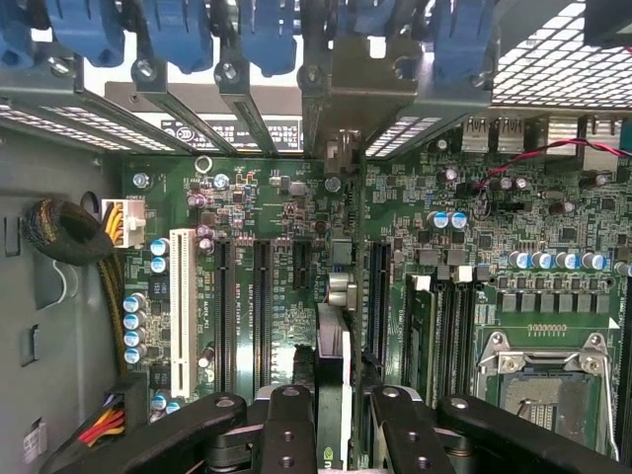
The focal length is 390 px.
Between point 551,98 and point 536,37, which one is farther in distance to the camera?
point 551,98

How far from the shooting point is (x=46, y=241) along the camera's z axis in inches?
5.51

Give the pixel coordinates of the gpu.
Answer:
(335, 341)

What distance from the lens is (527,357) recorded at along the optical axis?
21.1 centimetres

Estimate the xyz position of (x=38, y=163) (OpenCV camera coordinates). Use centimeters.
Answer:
(-10.8, -3.0, 14.9)

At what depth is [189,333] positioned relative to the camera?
19.8cm

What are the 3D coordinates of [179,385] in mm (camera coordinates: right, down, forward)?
(-70, 74, 198)

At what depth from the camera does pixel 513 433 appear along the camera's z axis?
88 millimetres

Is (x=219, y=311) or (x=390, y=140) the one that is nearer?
(x=390, y=140)

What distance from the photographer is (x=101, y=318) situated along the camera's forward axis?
0.647 feet

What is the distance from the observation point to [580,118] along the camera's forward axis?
0.178 meters

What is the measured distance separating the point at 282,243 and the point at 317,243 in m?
0.018

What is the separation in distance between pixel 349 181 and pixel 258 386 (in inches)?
4.76

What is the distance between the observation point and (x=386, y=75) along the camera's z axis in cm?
9.5

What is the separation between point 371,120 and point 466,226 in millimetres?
111

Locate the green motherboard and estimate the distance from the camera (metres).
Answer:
(267,198), 0.205 metres

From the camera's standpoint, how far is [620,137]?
197mm

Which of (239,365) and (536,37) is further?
(239,365)

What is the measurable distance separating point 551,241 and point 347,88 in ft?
0.558
